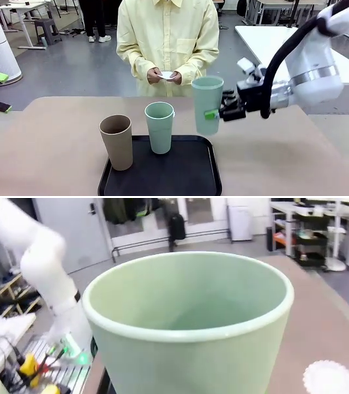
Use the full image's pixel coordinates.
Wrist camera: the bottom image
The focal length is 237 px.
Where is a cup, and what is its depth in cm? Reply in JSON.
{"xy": [189, 360], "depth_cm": 6.4}
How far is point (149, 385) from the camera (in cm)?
7.3
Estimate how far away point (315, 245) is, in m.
2.262
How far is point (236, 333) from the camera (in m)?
0.062
